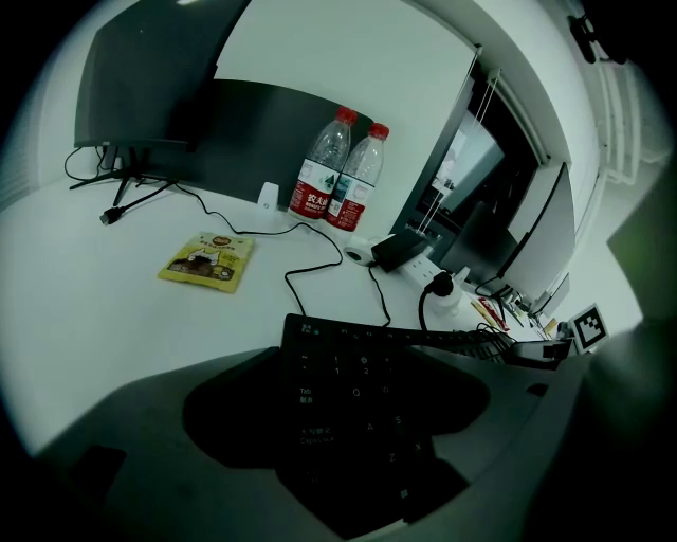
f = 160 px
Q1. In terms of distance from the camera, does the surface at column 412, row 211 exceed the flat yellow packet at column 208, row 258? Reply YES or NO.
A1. YES.

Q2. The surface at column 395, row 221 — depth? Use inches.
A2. Approx. 25 inches.

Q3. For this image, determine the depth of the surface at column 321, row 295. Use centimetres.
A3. Approx. 17 centimetres.

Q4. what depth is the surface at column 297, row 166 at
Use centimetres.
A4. Approx. 28 centimetres.

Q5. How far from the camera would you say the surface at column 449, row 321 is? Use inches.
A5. Approx. 9 inches.

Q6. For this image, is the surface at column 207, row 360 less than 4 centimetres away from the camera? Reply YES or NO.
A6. NO.

